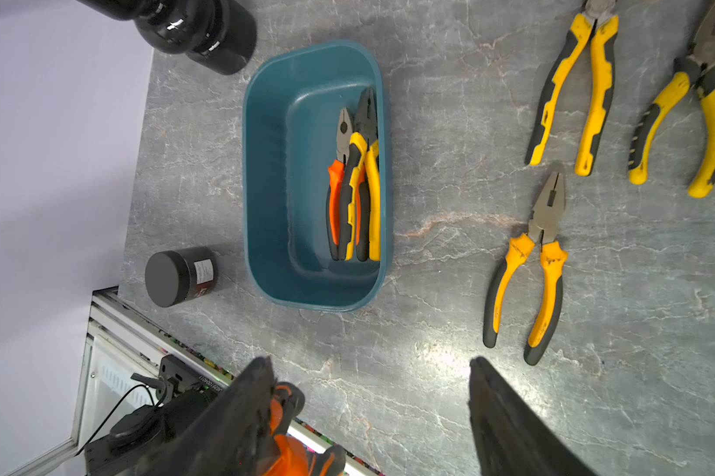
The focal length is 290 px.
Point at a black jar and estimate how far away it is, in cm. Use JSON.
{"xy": [181, 278], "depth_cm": 37.7}
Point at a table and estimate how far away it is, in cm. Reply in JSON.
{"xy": [444, 236], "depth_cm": 30.8}
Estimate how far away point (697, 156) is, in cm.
23.6
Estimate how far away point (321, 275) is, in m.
0.357
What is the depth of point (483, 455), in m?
0.084
